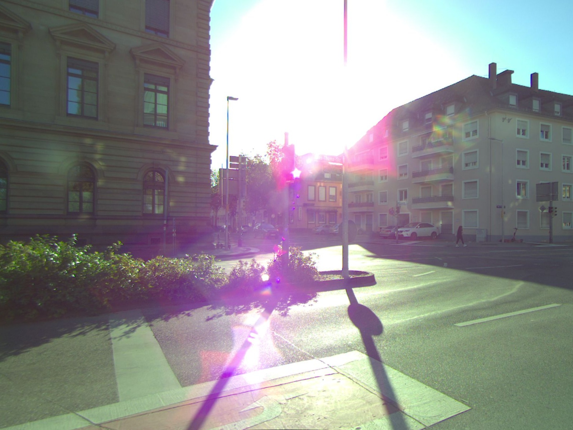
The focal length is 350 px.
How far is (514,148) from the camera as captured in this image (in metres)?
32.0

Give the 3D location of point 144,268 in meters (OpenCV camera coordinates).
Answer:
(-2.79, 1.01, 6.93)

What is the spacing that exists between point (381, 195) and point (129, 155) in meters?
32.6

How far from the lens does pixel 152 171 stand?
64.0ft

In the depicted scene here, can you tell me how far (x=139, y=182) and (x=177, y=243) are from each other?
3.73m

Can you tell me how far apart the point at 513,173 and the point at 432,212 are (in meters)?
7.99

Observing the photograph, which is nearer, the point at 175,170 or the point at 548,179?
the point at 175,170

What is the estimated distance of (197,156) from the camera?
792 inches

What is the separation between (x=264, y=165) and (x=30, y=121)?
36.1 m

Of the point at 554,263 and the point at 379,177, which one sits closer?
the point at 554,263

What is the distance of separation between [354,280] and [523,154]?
32.0 m

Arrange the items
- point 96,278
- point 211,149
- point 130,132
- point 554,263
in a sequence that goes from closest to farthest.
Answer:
point 96,278, point 554,263, point 130,132, point 211,149

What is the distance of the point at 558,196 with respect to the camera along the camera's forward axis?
34.1 meters

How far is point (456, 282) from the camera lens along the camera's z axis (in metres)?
8.53

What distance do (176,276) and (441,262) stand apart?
10072 mm

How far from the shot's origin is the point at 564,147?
113ft

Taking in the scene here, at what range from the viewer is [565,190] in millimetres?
34839

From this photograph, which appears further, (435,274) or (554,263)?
(554,263)

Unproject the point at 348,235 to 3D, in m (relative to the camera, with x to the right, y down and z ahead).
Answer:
(1.67, 0.54, 9.40)

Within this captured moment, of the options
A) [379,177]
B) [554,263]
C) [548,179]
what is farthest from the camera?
[379,177]

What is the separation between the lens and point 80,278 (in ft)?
19.1

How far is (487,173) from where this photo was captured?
102 feet

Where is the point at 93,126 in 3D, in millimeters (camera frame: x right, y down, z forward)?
(-9531, -4212, 17559)
